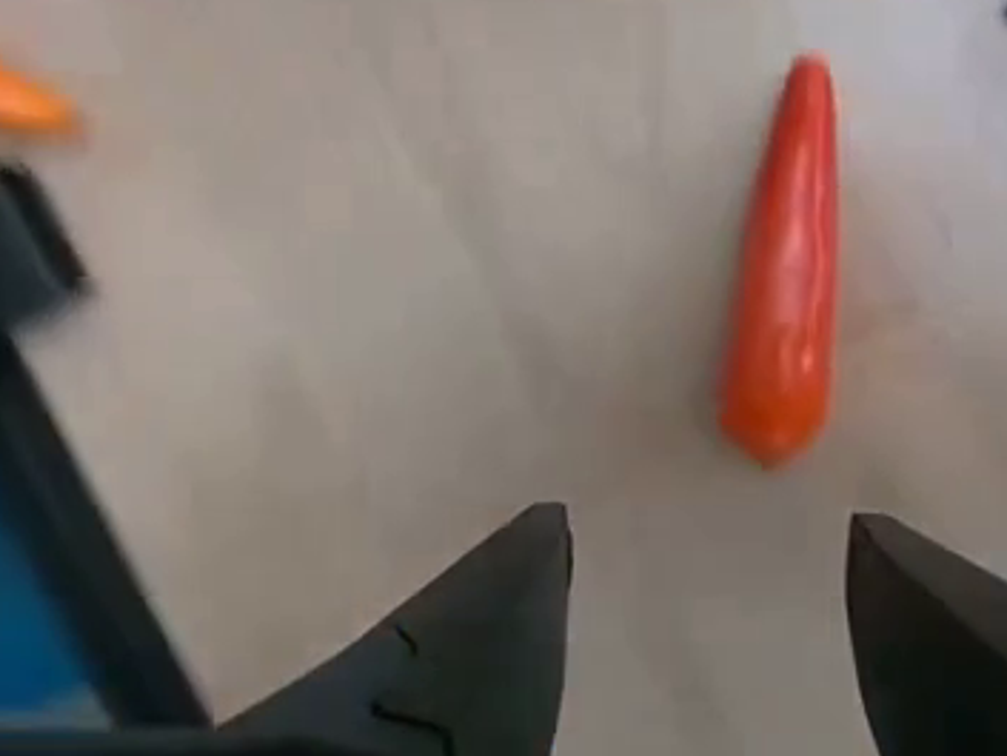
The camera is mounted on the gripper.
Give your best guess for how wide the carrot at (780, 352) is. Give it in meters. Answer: Approx. 0.013 meters
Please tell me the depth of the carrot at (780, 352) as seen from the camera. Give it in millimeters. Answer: Approx. 124 millimeters
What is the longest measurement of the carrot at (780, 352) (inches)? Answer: Approx. 2.2 inches
